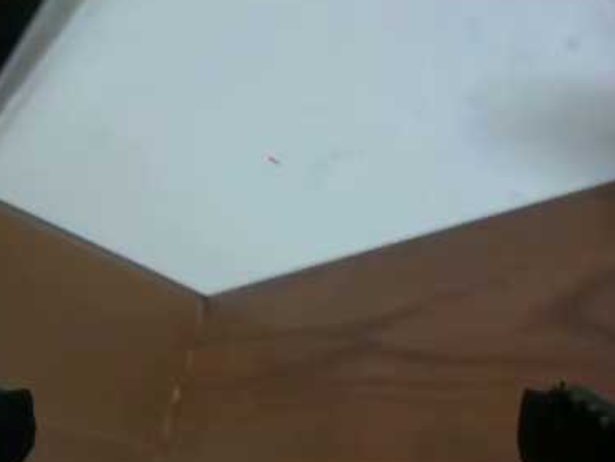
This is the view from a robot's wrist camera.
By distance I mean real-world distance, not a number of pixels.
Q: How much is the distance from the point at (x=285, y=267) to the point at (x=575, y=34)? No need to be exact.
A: Around 0.43 m, point to point.
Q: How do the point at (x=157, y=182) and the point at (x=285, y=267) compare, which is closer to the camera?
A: The point at (x=157, y=182), I think.
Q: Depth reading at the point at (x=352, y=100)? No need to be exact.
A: Estimated at 0.39 m.
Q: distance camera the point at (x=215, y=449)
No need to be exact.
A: Around 0.63 m.
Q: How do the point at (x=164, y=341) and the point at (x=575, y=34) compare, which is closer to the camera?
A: The point at (x=575, y=34) is nearer the lens.
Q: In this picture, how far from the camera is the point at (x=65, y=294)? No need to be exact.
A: The point at (x=65, y=294) sits about 0.67 m away.
